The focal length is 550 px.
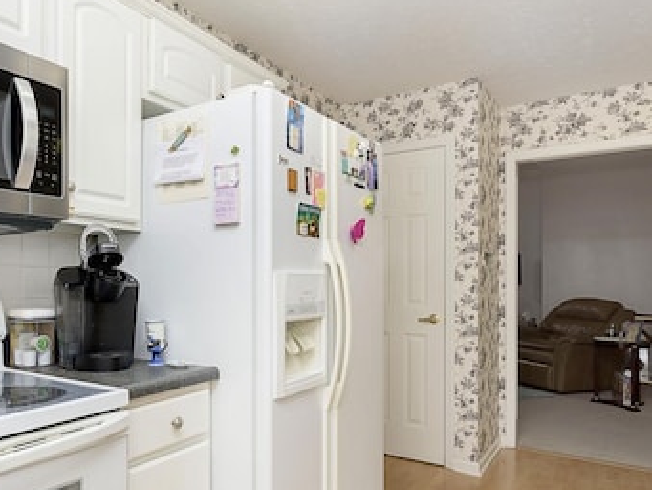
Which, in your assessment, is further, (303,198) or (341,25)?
(341,25)

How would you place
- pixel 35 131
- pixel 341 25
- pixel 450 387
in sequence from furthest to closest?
pixel 450 387 → pixel 341 25 → pixel 35 131

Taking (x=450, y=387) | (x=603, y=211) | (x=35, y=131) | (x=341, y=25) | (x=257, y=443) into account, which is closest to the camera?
(x=35, y=131)

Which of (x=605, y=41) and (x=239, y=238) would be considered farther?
(x=605, y=41)

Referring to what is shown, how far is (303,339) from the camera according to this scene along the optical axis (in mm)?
1873

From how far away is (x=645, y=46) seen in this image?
3328 mm

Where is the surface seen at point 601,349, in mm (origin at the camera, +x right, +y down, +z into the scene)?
(2721, 1085, 6338)

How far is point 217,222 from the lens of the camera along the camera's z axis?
1.67m

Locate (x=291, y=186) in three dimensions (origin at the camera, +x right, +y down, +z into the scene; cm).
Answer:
(-12, -18, 172)

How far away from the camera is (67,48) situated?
155 cm

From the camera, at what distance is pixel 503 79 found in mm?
3711

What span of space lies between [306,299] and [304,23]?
5.17 feet

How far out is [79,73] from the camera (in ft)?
5.20

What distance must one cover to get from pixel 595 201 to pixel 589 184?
23 centimetres

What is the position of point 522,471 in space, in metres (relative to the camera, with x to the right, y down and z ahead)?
(1.14, 1.38, 3.62)

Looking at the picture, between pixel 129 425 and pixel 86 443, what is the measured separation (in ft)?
0.58

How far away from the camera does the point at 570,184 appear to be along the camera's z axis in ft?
25.9

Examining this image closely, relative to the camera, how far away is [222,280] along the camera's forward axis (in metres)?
1.66

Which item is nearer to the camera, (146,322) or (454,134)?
(146,322)

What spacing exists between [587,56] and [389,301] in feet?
5.86

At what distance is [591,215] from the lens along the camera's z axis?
25.7 ft

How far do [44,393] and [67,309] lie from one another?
1.29 ft

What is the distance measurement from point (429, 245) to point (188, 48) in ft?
7.26
